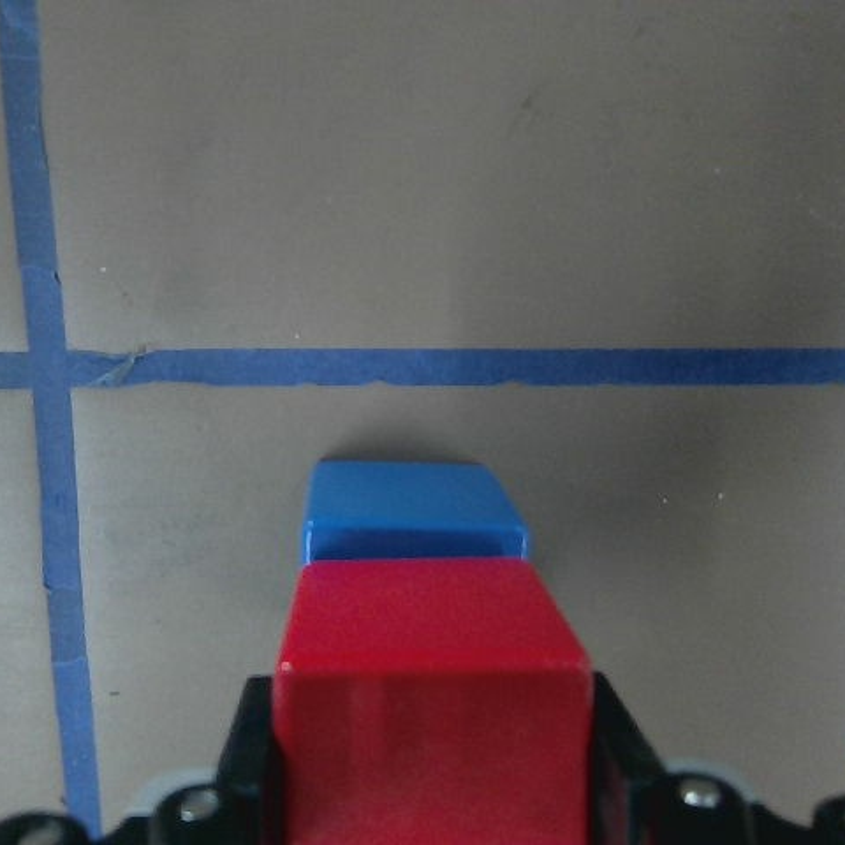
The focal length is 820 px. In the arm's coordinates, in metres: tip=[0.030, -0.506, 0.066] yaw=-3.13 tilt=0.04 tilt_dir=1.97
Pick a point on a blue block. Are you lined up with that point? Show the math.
Blue block: at (372, 509)
Going straight down, the gripper lands at: (422, 717)
Offset right in the image ~ -0.009 m
Offset up in the image ~ 0.034 m
Image right, in the arm's axes = (cos(yaw), sin(yaw)) = (cos(-3.13), sin(-3.13)) = (-1.000, -0.012)
Image up, in the arm's axes = (-sin(yaw), cos(yaw)) = (0.012, -1.000)
Move = offset right * image right + offset up * image up = -0.009 * (-1.000, -0.012) + 0.034 * (0.012, -1.000) = (0.009, -0.034) m
New position = tip + move = (0.030, -0.506) + (0.009, -0.034) = (0.039, -0.540) m
Length of the move = sqrt(0.009**2 + (-0.034)**2) = 0.035 m
Lined up (within 0.02 m)? 0.035 >= 0.02, so no
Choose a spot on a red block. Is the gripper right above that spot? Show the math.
Red block: at (435, 685)
Going straight down, the gripper lands at: (422, 717)
Offset right in the image ~ 0.000 m
Offset up in the image ~ 0.019 m
Image right, in the arm's axes = (cos(yaw), sin(yaw)) = (cos(-3.13), sin(-3.13)) = (-1.000, -0.012)
Image up, in the arm's axes = (-sin(yaw), cos(yaw)) = (0.012, -1.000)
Move = offset right * image right + offset up * image up = 0.000 * (-1.000, -0.012) + 0.019 * (0.012, -1.000) = (0.000, -0.019) m
New position = tip + move = (0.030, -0.506) + (0.000, -0.019) = (0.030, -0.525) m
Length of the move = sqrt(0.000**2 + (-0.019)**2) = 0.019 m
Lined up (within 0.02 m)? 0.019 < 0.02, so yes
